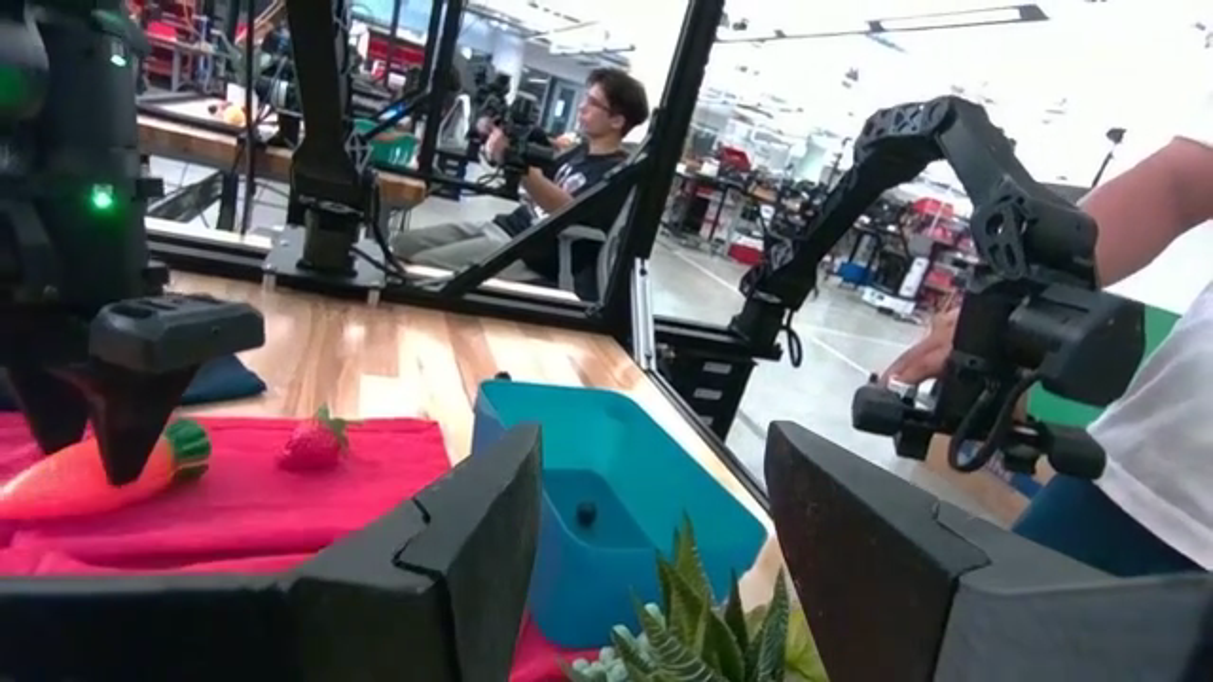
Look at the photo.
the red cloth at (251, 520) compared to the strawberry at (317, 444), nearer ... red cloth
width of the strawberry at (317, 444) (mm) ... 34
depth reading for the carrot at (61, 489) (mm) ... 295
